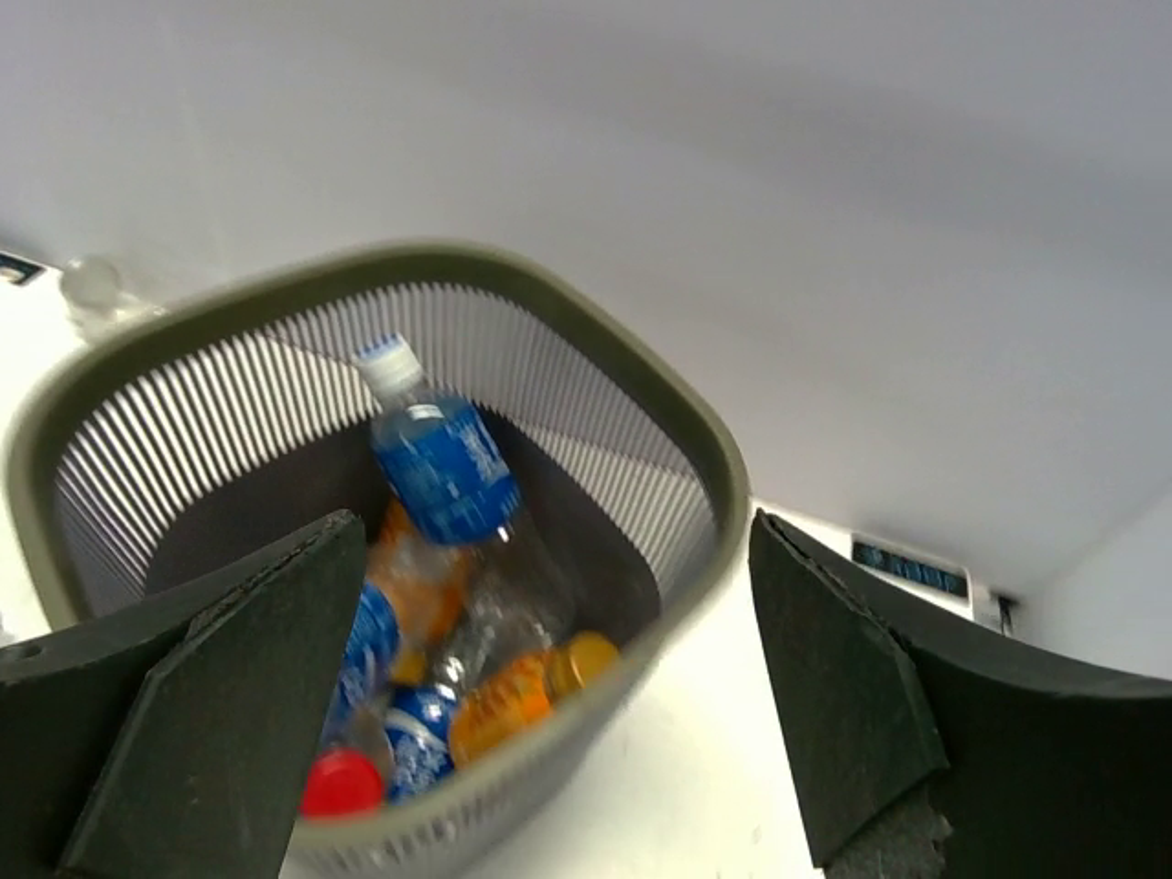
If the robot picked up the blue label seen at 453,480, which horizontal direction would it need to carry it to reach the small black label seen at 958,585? right
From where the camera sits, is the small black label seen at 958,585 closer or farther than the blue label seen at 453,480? farther
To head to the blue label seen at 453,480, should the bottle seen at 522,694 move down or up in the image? up
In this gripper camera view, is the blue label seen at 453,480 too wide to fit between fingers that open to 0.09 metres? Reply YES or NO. NO
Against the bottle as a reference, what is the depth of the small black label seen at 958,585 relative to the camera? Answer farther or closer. farther
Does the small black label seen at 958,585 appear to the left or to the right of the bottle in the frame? right
